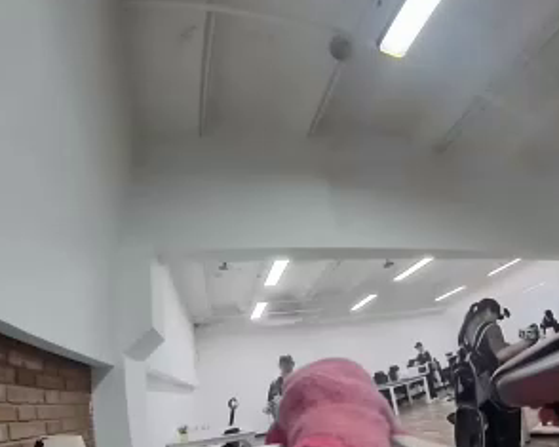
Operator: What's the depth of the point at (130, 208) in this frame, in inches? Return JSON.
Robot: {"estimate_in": 73.2}
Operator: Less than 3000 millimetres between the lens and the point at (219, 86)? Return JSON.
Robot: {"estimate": true}
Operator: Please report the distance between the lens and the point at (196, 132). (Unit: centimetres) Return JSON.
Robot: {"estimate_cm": 225.0}
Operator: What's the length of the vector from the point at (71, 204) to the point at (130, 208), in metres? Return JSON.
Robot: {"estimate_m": 0.837}
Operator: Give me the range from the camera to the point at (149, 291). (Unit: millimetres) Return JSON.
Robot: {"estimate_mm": 1532}
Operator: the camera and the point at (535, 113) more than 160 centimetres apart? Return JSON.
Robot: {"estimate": true}
